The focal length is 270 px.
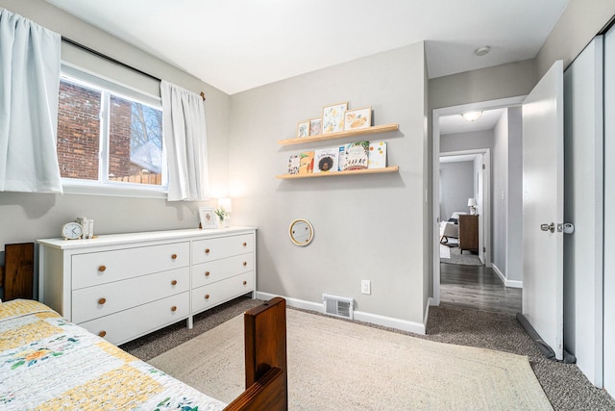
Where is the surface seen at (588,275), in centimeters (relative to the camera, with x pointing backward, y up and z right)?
(-157, -41, 166)

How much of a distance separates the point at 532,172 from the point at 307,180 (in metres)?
1.93

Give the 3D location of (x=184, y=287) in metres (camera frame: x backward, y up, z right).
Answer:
(-2.23, -0.68, -1.03)

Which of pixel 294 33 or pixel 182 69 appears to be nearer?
pixel 294 33

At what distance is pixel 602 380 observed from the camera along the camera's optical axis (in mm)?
1492

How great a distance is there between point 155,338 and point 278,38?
2620 mm

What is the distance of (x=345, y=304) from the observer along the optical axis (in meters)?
2.53

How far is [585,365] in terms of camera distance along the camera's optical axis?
5.25ft

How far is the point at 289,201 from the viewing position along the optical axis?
9.36 feet

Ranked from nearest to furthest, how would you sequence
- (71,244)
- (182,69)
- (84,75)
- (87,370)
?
(87,370) → (71,244) → (84,75) → (182,69)

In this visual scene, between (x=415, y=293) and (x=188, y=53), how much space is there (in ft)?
9.61

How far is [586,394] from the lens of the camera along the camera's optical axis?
1.45 meters

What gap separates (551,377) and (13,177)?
137 inches

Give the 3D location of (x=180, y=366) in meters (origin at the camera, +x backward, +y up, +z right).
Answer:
(-1.72, -1.04, -0.82)

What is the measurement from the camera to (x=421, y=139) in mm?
2219

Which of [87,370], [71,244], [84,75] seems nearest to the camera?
[87,370]

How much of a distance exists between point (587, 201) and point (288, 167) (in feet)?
7.45

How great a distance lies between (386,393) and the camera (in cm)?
148

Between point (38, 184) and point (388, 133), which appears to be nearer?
point (38, 184)

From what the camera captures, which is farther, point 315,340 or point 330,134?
point 330,134

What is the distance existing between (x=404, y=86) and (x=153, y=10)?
6.61ft

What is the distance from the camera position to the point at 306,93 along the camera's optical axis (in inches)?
109

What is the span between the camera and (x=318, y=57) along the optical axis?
2.51 meters
